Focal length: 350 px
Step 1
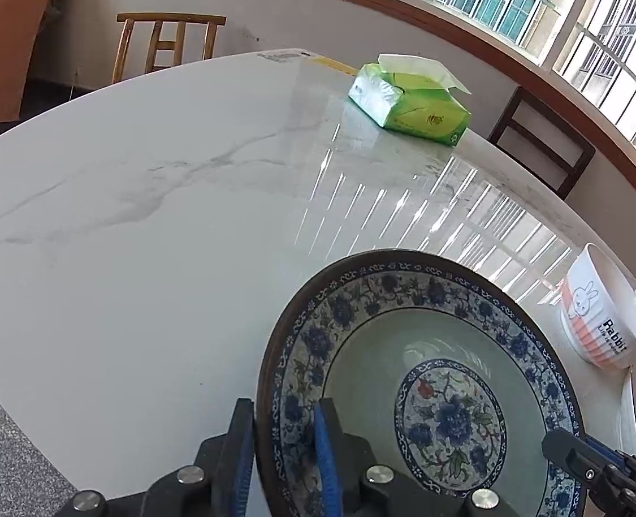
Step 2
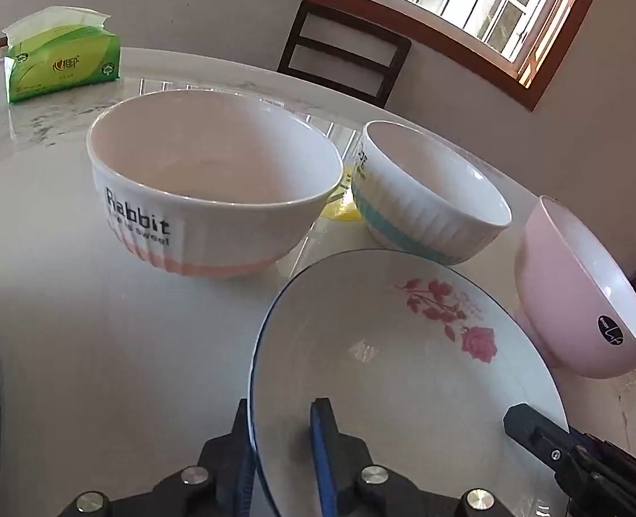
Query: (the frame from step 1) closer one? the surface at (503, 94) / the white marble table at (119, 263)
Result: the white marble table at (119, 263)
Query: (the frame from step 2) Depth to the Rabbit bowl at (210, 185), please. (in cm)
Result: 19.0 cm
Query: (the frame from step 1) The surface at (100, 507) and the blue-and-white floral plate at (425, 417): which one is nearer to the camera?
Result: the surface at (100, 507)
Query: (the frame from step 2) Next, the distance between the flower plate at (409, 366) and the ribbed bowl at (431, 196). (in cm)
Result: 8.8 cm
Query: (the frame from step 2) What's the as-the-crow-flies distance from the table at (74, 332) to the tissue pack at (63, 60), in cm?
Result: 32.5 cm
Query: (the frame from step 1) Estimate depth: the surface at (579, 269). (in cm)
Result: 23.0 cm
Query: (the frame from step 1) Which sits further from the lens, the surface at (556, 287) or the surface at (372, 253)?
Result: the surface at (556, 287)
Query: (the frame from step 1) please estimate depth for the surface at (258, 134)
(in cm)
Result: 28.8 cm
